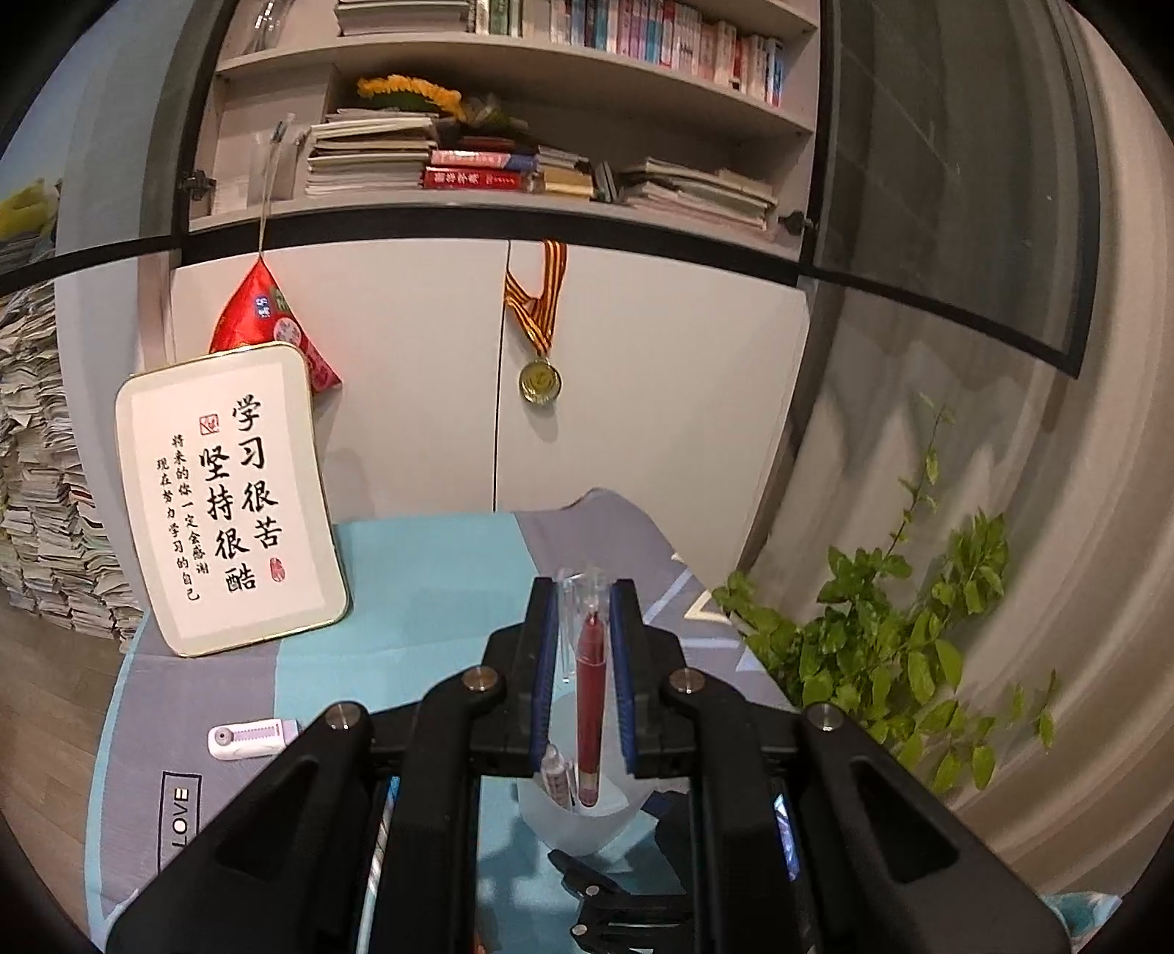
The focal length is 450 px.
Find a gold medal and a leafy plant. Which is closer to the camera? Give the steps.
Gold medal: pixel (540, 382), depth: about 61.9 cm
Leafy plant: pixel (874, 657), depth: about 51.8 cm
Compare the depths: 51.8 < 61.9
Closer: leafy plant
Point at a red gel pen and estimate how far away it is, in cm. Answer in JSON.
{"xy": [588, 657], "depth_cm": 11.1}
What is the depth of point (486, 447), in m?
0.660
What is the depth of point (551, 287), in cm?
56.3
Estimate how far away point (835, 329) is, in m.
0.738
